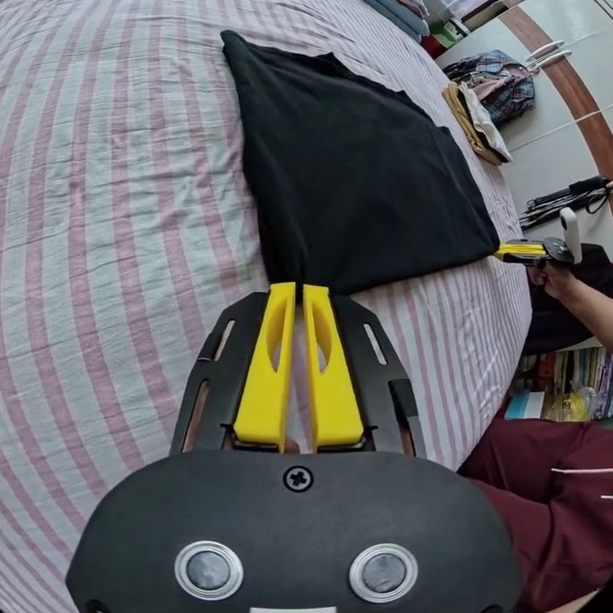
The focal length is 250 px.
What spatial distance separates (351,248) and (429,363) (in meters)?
0.206

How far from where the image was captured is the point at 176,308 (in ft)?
0.548

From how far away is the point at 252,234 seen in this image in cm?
21.3

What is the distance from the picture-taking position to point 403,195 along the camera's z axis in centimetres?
33.6

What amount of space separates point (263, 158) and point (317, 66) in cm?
26.6

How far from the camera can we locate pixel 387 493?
47 millimetres

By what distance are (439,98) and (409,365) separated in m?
0.998

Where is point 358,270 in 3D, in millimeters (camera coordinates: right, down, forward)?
(56, -38, 265)

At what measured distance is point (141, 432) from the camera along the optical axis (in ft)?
0.461

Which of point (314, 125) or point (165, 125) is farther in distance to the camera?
point (314, 125)

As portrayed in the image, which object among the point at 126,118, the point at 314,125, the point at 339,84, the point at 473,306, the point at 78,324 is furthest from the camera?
the point at 473,306

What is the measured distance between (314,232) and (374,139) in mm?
222

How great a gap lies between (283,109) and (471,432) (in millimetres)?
608

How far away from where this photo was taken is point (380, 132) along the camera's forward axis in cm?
33.5

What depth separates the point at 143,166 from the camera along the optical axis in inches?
6.33

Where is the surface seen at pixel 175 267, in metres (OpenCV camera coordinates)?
(-0.099, -0.029, 0.171)

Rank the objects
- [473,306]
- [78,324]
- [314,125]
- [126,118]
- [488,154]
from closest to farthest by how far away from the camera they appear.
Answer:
[78,324], [126,118], [314,125], [473,306], [488,154]

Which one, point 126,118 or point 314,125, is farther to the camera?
point 314,125

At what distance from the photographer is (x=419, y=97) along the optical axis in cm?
51.4

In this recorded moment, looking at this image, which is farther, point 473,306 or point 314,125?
point 473,306

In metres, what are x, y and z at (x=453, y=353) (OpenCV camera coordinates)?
(0.245, 0.081, 0.374)

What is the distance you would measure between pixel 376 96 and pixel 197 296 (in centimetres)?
47.2

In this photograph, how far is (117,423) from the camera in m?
0.131
